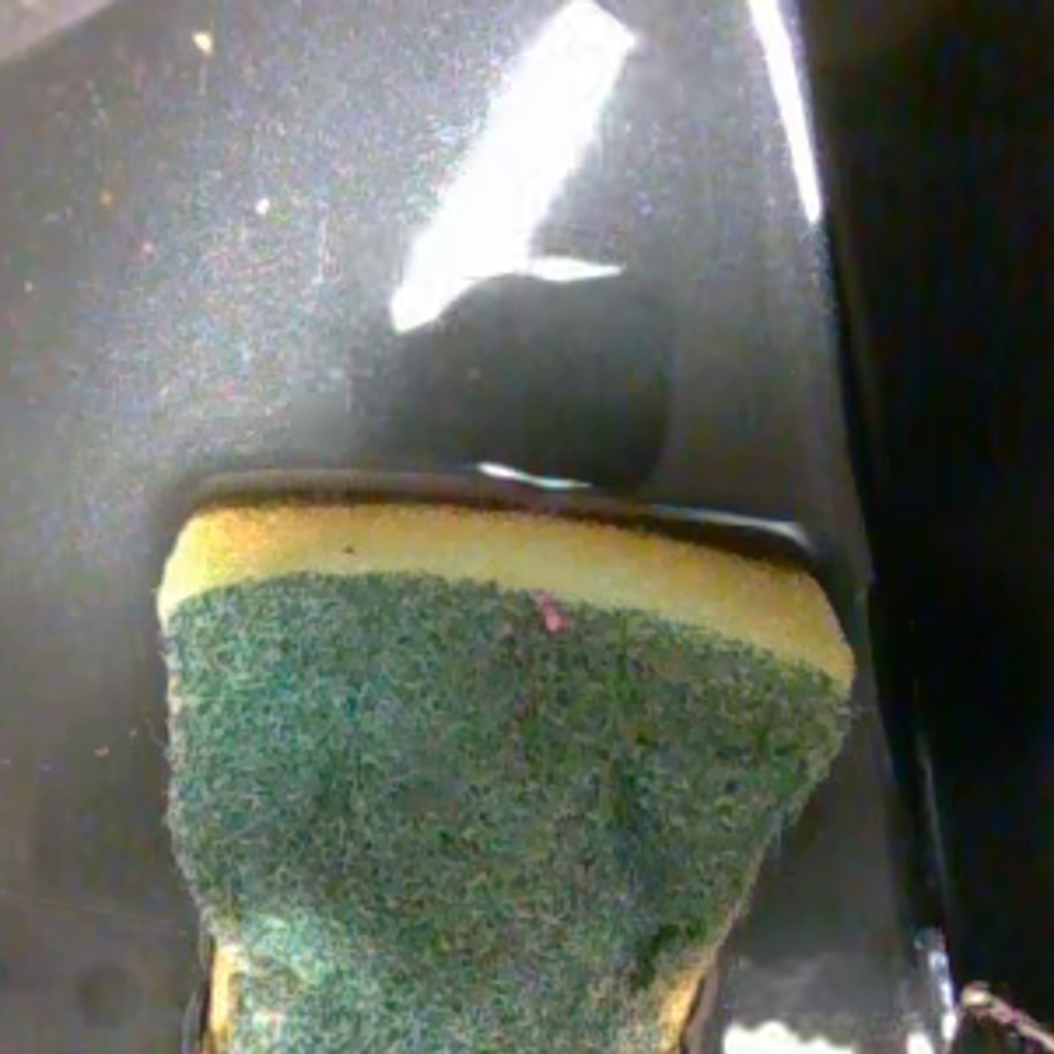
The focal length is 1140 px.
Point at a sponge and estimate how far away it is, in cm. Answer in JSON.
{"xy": [509, 702], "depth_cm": 9.1}
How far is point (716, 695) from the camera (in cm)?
9.1
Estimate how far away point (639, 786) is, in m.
0.092
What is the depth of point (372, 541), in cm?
9.4
